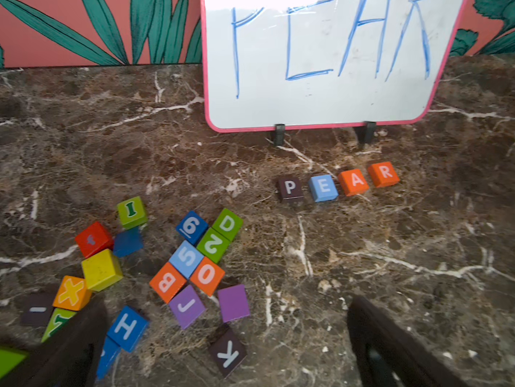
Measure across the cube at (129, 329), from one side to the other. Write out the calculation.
Actual size ≈ 3.1 cm
Opposite edges: (115, 320), (140, 337)
Size in the image = sqrt((140 - 115)^2 + (337 - 320)^2) = 30 px
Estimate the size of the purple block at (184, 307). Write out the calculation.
Actual size ≈ 3.0 cm
Opposite edges: (174, 314), (199, 299)
Size in the image = sqrt((199 - 174)^2 + (314 - 299)^2) = 29 px
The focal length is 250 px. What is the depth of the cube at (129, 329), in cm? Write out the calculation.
Distance from the camera = focal length * actual size / size in the image = 250 * 3.1 / 30 = 25.8 cm
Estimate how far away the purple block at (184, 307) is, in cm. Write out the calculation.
Distance from the camera = focal length * actual size / size in the image = 250 * 3.0 / 29 = 25.9 cm
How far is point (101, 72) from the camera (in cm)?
44.3
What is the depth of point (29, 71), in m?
0.44
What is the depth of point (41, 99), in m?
0.41
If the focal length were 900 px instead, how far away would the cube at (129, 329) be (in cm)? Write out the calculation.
Distance from the camera = focal length * actual size / size in the image = 900 * 3.1 / 30 = 93.0 cm
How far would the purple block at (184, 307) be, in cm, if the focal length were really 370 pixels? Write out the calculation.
Distance from the camera = focal length * actual size / size in the image = 370 * 3.0 / 29 = 38.3 cm
